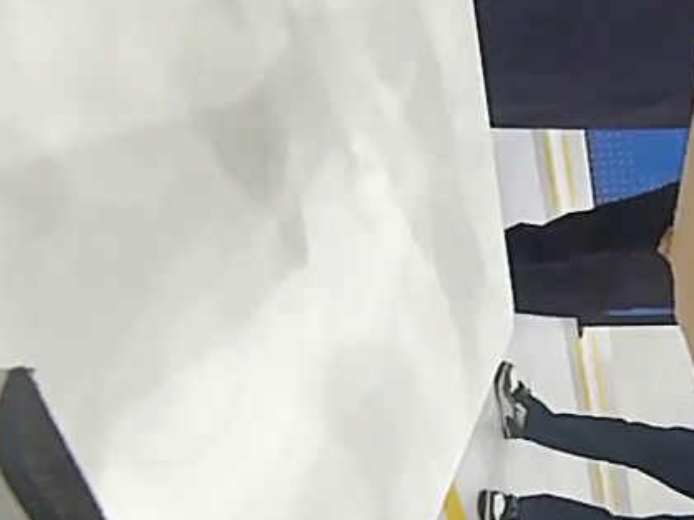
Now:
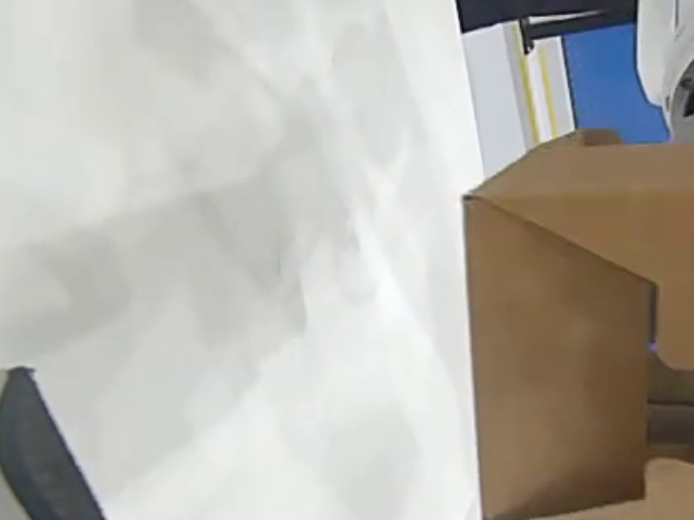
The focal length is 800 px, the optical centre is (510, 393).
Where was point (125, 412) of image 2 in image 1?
[112, 332]
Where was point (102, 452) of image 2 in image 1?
[86, 374]
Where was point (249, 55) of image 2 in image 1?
out of view
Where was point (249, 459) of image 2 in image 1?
[245, 391]
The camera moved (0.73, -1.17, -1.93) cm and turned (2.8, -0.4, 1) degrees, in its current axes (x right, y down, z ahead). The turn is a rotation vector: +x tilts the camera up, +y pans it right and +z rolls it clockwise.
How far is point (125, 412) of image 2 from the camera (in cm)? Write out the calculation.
In image 1: (112, 332)
Lens distortion: small
Without the rotation = (112, 332) rotated by (-2.8, 0.4, -1) degrees = (119, 378)
Disparity in y = 378 − 412 = -34 px
Pixels from centre = 378 − 393 = -15 px
Depth = (focal length × move down − pixels from centre × move ahead) / disparity = (800 × (-1.17) − (-15) × (-1.93)) / (-34) = (-936 − 28.95) / (-34) = -964.95 / (-34) = 28.4 cm
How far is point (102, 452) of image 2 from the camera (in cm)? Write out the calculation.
In image 1: (86, 374)
Lens distortion: small
Without the rotation = (86, 374) rotated by (-2.8, 0.4, -1) degrees = (93, 420)
Disparity in y = 420 − 452 = -32 px
Pixels from centre = 420 − 393 = 27 px
Depth = (focal length × move down − pixels from centre × move ahead) / disparity = (800 × (-1.17) − 27 × (-1.93)) / (-32) = (-936 − (-52.11)) / (-32) = -883.89 / (-32) = 27.6 cm
